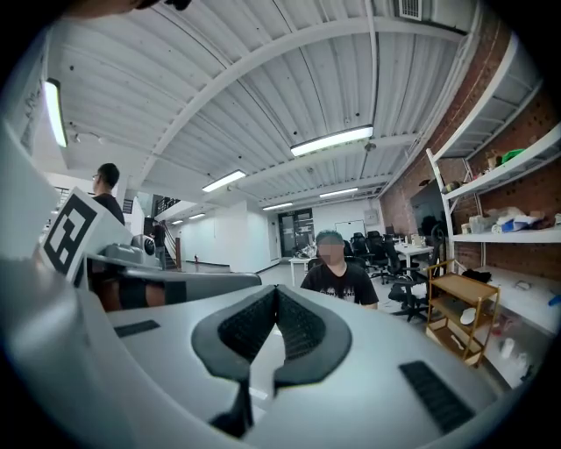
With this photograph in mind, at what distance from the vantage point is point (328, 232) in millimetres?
862

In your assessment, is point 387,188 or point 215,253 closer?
point 387,188

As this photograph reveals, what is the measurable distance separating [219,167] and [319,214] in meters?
3.770

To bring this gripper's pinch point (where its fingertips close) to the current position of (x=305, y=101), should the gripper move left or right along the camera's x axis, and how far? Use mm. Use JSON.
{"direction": "right", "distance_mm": 341}

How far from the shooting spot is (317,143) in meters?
1.691

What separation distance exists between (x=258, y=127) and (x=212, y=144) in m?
0.871

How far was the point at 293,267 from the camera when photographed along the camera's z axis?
281.2 cm

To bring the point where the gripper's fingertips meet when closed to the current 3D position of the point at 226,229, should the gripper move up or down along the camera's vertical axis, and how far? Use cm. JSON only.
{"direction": "down", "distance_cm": 26.8}

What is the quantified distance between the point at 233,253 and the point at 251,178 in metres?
3.024

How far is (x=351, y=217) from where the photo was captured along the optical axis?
455.1 cm

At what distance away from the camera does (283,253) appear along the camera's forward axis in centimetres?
515.6

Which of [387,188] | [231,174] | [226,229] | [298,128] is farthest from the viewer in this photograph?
[226,229]

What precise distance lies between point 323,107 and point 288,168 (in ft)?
4.781

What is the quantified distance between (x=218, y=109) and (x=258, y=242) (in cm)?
436.9

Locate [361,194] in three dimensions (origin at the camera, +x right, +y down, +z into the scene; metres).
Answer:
(3.057, -1.015, 4.428)

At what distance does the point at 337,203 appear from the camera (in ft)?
15.621

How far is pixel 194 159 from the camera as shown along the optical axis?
2255mm

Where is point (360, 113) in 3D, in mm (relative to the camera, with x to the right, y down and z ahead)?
(1211, -1616, 1461)

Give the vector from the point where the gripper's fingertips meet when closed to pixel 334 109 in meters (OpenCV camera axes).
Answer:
(0.777, -1.636, 1.343)

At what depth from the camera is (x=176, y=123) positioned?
3.932 ft

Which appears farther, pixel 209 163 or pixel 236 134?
pixel 209 163

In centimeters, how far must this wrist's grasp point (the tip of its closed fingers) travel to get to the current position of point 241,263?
499.7

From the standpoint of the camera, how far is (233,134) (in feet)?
6.053

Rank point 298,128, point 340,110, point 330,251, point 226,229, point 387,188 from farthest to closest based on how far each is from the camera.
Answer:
1. point 226,229
2. point 387,188
3. point 298,128
4. point 340,110
5. point 330,251

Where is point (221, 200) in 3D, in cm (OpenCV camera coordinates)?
(-220.0, -79.0, 469.7)

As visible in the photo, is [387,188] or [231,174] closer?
[231,174]

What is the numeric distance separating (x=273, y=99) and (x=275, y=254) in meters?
4.998
